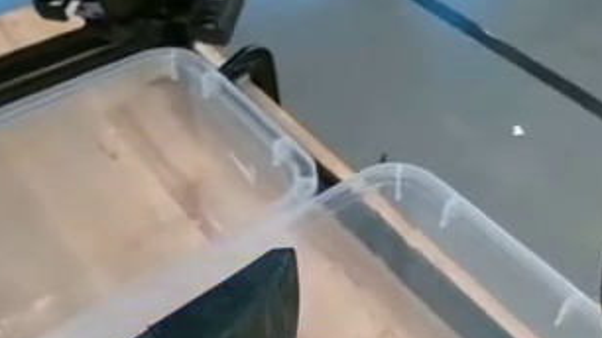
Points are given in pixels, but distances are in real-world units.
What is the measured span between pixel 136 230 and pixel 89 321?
238 mm

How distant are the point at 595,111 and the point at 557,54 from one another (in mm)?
323

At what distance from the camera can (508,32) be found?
2.280 meters

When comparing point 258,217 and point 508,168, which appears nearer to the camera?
point 258,217

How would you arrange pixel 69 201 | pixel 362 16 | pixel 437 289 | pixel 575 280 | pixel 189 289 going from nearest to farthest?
pixel 189 289, pixel 437 289, pixel 69 201, pixel 575 280, pixel 362 16

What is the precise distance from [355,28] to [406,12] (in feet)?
0.739

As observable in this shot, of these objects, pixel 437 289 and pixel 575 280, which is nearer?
pixel 437 289

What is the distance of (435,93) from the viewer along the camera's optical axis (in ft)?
6.730

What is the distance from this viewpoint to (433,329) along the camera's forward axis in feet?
1.533

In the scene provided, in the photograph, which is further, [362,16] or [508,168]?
[362,16]

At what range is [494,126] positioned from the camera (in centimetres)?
192.6

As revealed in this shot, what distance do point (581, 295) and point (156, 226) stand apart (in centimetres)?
36.4

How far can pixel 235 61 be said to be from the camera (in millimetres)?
662

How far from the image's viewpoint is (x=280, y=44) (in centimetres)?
228.8

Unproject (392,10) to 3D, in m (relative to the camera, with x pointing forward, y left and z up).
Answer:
(2.417, -0.356, 0.607)

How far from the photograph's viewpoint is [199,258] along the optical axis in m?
0.346

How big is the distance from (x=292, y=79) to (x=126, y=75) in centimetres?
167.7

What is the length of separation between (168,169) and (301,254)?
0.530 ft

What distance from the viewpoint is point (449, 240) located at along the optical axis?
370 millimetres

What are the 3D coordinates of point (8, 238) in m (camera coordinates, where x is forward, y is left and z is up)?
(0.566, 0.235, -0.057)

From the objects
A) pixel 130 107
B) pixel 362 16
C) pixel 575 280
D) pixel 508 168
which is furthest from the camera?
pixel 362 16

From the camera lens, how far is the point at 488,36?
2.264m

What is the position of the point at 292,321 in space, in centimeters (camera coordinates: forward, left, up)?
(10.2, 0.1, -2.4)
